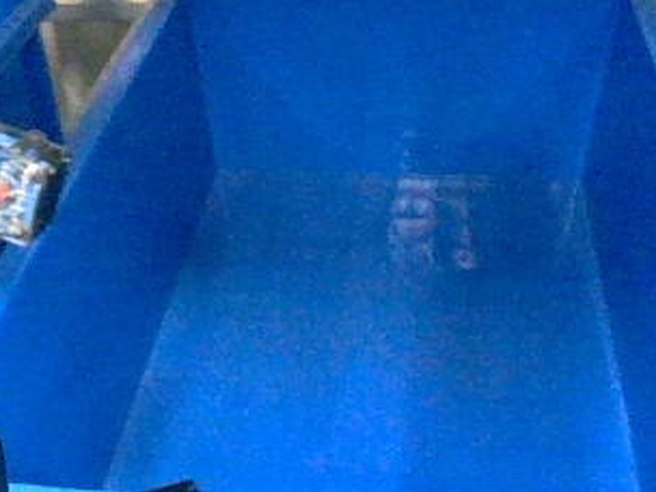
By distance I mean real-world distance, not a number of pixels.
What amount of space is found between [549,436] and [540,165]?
0.29m

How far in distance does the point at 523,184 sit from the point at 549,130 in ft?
0.18

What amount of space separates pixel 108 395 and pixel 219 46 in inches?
12.95

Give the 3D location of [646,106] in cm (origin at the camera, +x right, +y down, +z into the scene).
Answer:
(21.0, -9.2, 58.3)

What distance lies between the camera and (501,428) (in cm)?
54.8

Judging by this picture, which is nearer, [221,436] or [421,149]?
[221,436]

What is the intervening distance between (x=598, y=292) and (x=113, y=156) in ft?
1.19

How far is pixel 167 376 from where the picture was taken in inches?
23.23

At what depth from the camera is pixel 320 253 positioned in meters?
0.69

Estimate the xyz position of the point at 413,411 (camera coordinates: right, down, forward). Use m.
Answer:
(0.055, 0.108, 0.561)

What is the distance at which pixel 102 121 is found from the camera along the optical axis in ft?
1.76

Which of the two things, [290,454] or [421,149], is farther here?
[421,149]

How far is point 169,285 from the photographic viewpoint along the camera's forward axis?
651mm

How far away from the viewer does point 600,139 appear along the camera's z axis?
27.45 inches

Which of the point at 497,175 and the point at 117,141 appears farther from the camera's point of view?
the point at 497,175

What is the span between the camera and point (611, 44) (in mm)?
689

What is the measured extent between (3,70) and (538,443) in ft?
1.40

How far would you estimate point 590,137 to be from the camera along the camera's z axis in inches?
28.83

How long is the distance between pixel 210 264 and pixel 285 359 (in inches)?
4.94

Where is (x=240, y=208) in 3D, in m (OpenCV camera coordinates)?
(-0.077, -0.032, 0.750)

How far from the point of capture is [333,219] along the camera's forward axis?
2.407ft
